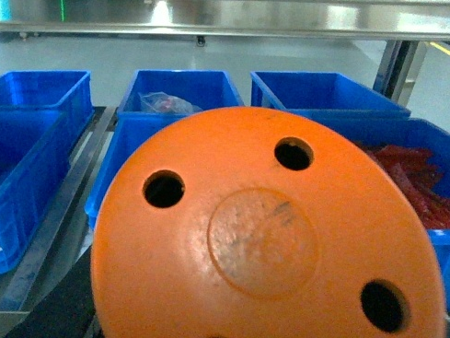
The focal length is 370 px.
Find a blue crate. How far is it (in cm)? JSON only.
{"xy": [308, 94], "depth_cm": 140.3}
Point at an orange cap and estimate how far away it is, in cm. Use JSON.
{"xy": [248, 223], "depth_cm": 7.7}
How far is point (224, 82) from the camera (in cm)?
133.7
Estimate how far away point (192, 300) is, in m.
0.07
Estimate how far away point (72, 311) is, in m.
0.07
